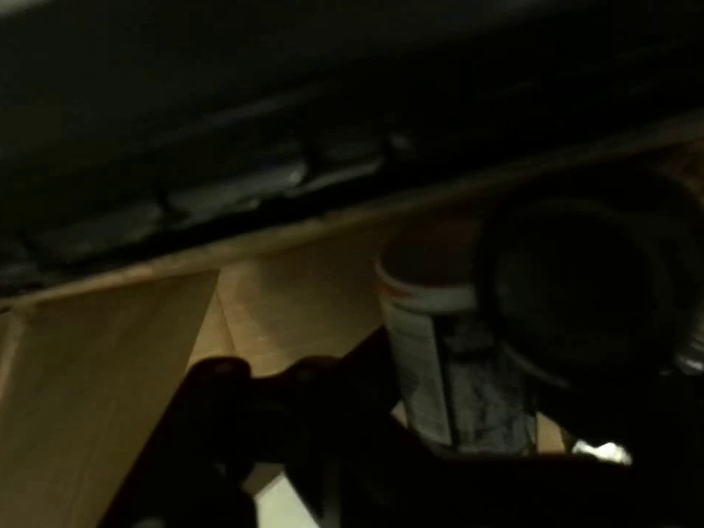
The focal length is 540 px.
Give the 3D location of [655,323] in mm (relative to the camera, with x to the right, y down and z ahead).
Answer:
(52, 10, 91)

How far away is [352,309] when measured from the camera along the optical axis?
18.9 cm

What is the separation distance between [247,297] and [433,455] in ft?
0.372

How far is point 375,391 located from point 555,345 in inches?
1.58

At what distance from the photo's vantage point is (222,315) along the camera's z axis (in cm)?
19.0

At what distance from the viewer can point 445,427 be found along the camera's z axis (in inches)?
4.69

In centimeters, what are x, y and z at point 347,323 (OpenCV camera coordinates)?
(-0.1, 2.1, 19.0)

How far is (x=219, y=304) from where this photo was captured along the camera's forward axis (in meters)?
0.189

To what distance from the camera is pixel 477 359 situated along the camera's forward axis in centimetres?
11.3

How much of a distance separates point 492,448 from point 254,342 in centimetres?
9.8

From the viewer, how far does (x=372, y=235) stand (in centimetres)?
18.1

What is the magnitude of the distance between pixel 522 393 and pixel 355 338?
0.081m

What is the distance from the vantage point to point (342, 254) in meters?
0.184

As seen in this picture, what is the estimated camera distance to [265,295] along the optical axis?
18.8 centimetres

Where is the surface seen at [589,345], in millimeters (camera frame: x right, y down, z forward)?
(42, 15, 96)

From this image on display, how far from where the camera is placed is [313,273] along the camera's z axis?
0.186 metres

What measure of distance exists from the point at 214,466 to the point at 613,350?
0.238 feet
